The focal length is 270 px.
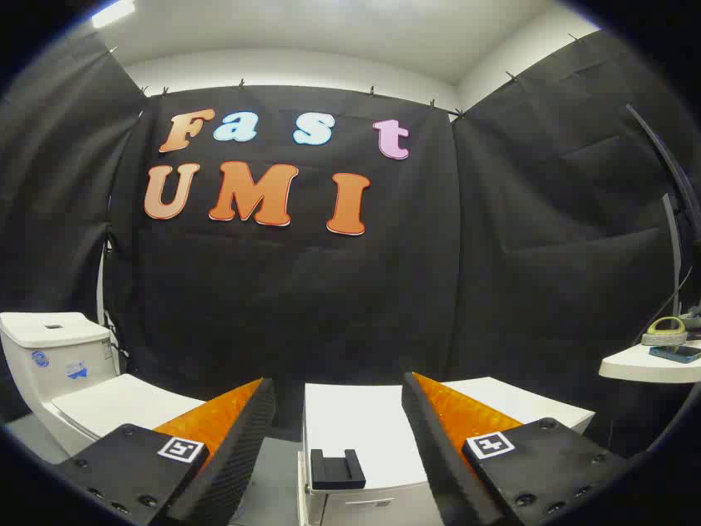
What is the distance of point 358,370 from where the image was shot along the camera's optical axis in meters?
1.137

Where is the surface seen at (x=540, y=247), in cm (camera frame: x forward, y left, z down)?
(84.7, -71.2, -7.2)

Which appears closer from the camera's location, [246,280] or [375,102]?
[246,280]

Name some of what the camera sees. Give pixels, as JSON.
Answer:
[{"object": "white toilet", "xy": [65, 376]}, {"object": "white cabinet", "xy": [374, 460]}, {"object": "monitor", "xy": [674, 209]}, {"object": "white shelf", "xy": [653, 366]}, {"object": "small black holder", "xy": [336, 468]}]

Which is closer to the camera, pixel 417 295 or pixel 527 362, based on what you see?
pixel 527 362

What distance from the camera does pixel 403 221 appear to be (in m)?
1.198

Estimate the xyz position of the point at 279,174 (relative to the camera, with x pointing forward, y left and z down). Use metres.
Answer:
(1.161, 0.322, -0.468)

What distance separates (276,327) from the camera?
1113mm

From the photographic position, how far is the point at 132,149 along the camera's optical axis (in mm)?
1081

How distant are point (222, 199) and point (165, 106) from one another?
3.192ft

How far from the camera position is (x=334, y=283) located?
1142 mm

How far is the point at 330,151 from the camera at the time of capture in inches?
47.15

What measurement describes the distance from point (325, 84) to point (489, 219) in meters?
1.285

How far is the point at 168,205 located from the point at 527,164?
164.9 cm

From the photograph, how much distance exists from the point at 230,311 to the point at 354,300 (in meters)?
0.548

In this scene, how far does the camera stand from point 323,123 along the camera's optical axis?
121.6 centimetres

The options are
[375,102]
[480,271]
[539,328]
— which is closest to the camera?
[539,328]

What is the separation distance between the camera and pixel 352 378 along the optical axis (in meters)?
1.133
